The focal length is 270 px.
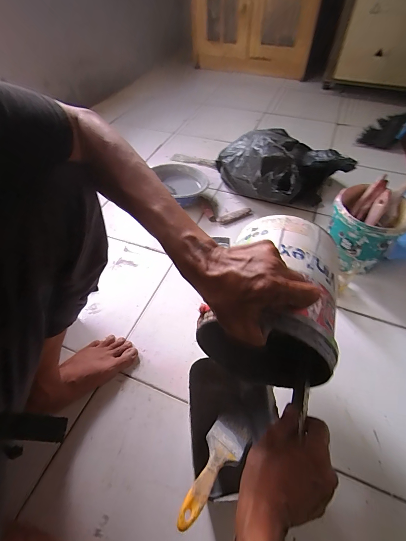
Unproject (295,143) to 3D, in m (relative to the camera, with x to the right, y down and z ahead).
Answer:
(0.304, -0.421, 0.905)

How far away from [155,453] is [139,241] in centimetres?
50.9

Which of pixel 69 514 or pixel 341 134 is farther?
pixel 341 134

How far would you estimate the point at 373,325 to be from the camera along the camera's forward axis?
23.97 inches

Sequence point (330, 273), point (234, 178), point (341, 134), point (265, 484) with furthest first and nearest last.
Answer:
point (341, 134)
point (234, 178)
point (330, 273)
point (265, 484)

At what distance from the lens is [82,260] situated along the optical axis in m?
0.340

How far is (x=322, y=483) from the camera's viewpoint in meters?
0.264

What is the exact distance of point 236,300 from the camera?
273 millimetres

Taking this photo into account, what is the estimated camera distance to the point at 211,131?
1.279m

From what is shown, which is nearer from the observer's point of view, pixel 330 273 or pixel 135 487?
pixel 330 273

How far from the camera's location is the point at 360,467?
45.0cm

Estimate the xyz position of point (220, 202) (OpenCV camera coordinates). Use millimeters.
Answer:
(57, -218, 881)

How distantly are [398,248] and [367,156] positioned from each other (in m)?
0.550

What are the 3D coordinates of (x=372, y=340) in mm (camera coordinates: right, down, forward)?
(366, 151, 591)

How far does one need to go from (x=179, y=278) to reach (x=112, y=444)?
36.9 centimetres

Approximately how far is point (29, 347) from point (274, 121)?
4.250 feet

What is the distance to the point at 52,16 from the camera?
1179 mm

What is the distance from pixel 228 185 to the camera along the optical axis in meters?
0.897

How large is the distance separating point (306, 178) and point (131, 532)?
92.2cm

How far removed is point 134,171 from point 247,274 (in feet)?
0.598

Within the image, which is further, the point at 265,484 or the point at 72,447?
the point at 72,447

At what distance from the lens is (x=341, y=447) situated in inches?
18.54

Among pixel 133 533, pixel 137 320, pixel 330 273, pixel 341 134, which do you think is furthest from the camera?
pixel 341 134
